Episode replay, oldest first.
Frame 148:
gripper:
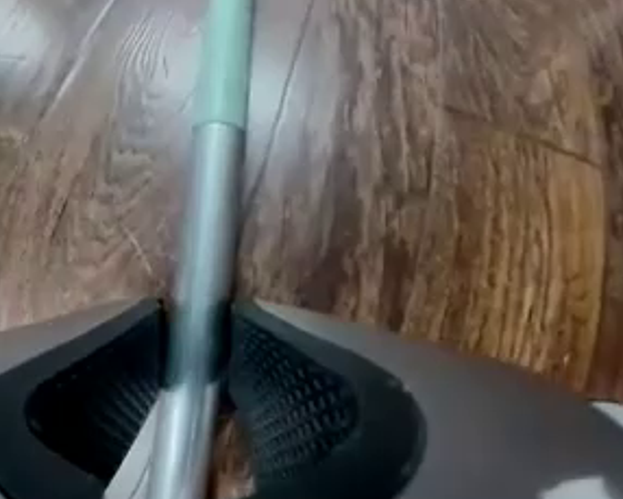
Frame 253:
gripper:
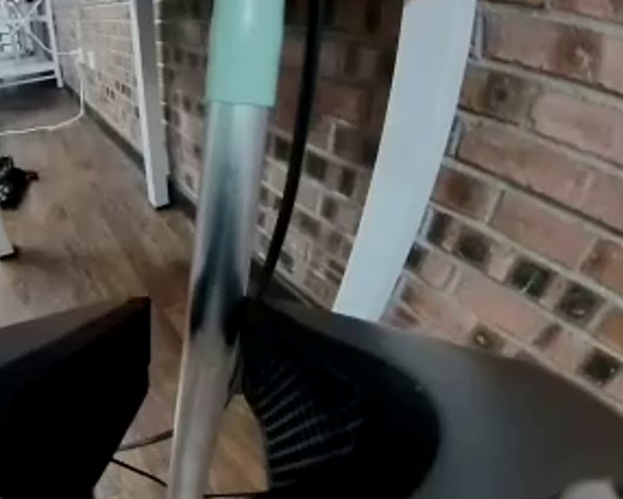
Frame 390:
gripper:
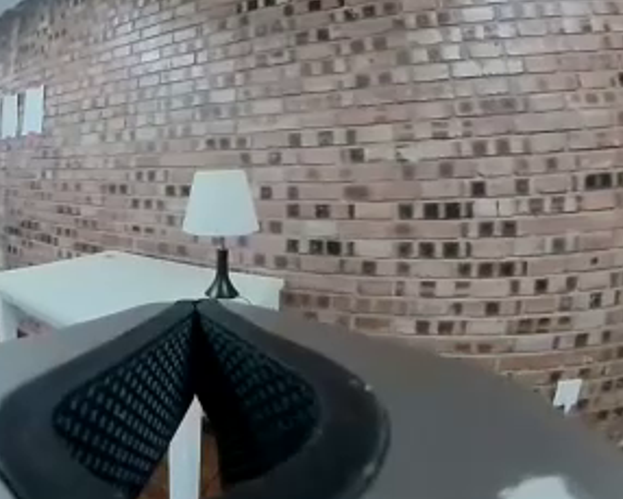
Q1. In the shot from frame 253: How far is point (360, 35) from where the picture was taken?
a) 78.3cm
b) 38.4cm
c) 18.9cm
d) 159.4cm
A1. b) 38.4cm

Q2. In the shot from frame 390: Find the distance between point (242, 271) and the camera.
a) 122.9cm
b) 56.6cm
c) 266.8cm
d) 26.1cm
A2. a) 122.9cm

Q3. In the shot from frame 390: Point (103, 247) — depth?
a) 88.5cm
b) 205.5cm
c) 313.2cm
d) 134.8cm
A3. d) 134.8cm

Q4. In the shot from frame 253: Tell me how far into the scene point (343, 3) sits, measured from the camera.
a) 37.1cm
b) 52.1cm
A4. a) 37.1cm

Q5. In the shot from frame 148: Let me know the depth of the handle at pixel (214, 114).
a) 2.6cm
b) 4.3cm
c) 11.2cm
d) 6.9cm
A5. c) 11.2cm

